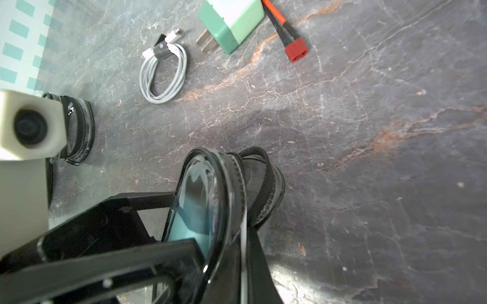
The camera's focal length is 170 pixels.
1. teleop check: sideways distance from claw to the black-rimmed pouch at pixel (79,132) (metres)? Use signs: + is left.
0.228
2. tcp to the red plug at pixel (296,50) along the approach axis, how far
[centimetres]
8.0
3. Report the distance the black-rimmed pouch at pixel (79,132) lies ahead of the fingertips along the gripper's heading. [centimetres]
15.9
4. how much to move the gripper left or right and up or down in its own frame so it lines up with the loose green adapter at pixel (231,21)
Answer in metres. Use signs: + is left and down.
0.007, -0.111
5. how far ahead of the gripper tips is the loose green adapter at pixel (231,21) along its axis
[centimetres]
10.1
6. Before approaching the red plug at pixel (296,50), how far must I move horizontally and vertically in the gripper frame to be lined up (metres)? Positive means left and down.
-0.041, -0.092
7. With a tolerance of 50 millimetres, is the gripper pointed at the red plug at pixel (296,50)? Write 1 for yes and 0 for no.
0
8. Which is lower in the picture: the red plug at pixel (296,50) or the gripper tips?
the gripper tips
